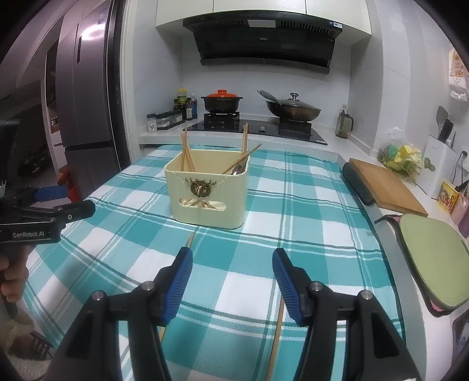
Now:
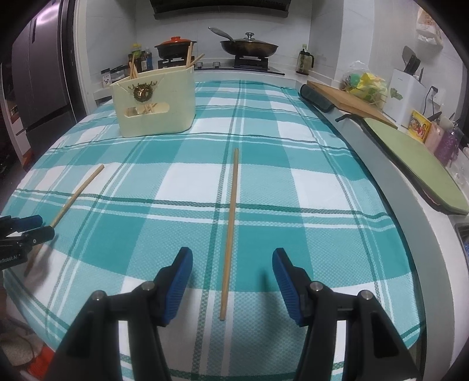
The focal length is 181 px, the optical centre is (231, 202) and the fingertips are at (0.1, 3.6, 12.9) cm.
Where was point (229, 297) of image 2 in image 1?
out of view
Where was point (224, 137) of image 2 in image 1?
[275, 242]
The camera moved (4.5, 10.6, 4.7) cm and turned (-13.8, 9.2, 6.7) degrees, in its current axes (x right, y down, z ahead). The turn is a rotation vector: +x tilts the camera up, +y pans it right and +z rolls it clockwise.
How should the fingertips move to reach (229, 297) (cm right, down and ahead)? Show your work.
Match in image 1: out of view, so can't triangulate
Depth by eye ~ 13.5 cm
Right of the camera ~ -0.2 cm
Down from the camera ~ 7.9 cm
Offset = (right, down, depth) - fingertips = (-0.2, 7.9, 13.5) - (0.1, 3.6, 12.9) = (-0.3, 4.3, 0.6) cm
Between the fingers? no
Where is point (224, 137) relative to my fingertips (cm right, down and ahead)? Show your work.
Match in image 1: (275, 242)
Lens distortion: too large to triangulate
Depth by eye ~ 31.0 cm
Right of the camera ~ -1.3 cm
Down from the camera ~ -11.9 cm
Offset = (right, down, depth) - fingertips = (-1.3, -11.9, 31.0) - (0.1, 3.6, 12.9) = (-1.4, -15.5, 18.1) cm
Between the fingers? no
